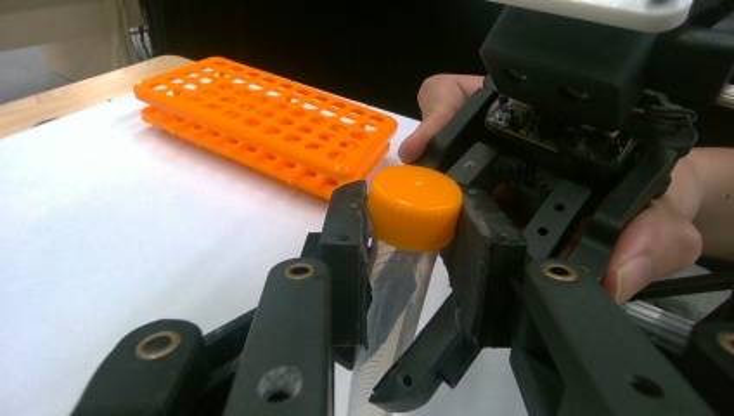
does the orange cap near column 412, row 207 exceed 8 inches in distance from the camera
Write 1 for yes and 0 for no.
0
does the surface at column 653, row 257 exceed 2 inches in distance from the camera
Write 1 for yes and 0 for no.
1
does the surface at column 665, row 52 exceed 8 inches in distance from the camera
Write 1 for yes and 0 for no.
0
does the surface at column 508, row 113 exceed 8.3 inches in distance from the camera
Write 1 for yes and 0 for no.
0
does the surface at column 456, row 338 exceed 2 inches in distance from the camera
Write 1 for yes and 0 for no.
1
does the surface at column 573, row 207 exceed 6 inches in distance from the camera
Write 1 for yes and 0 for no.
0
